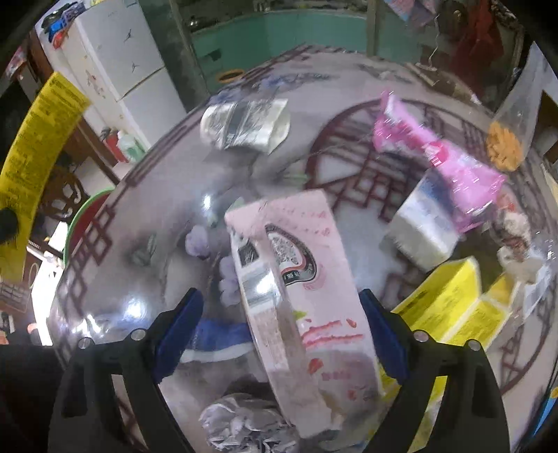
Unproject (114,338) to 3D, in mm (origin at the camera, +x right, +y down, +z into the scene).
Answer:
(-167, 104, 150)

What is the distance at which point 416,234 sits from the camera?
0.424ft

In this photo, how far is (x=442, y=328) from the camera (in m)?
0.088

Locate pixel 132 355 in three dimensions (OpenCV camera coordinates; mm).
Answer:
(-54, 44, 55)

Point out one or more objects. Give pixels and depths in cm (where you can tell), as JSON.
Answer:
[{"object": "white box", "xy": [425, 223], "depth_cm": 12.4}, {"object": "silver foil bag", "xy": [244, 125], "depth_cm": 20.5}, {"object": "pink wrapper", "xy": [436, 153], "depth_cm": 10.9}, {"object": "pink carton", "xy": [314, 279]}, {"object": "clear snack bag", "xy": [506, 146]}]

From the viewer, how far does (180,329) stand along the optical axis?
82mm

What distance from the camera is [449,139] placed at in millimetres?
212

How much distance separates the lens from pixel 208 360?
0.138 m

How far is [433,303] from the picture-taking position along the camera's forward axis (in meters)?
0.092

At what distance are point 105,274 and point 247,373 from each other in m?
0.191

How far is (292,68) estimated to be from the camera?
33.9cm

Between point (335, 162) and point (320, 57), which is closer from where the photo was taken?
point (335, 162)

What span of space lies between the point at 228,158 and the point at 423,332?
9.32 inches

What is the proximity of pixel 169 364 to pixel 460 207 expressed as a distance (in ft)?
0.571

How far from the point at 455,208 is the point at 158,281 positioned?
24.4 cm

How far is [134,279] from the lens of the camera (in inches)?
6.93

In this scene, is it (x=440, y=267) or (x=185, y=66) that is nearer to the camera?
(x=440, y=267)

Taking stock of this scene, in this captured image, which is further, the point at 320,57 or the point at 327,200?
the point at 320,57
